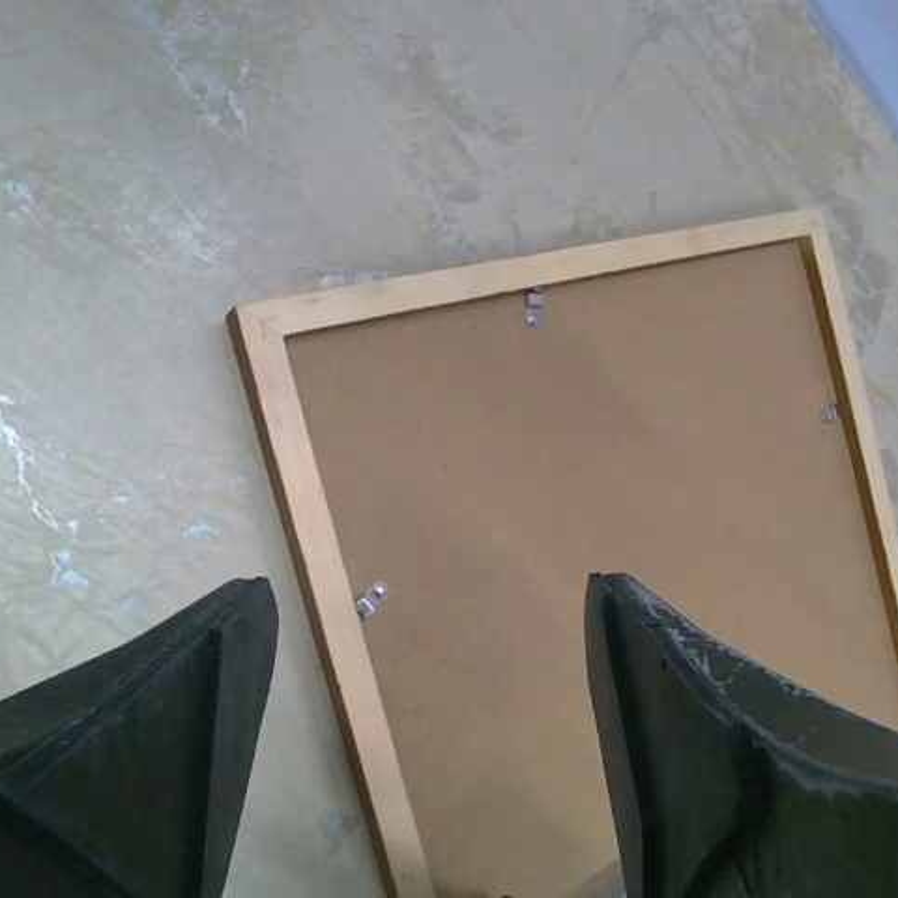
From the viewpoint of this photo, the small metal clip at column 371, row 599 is 33.8 centimeters away.
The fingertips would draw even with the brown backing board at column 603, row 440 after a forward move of 19.2 centimeters.
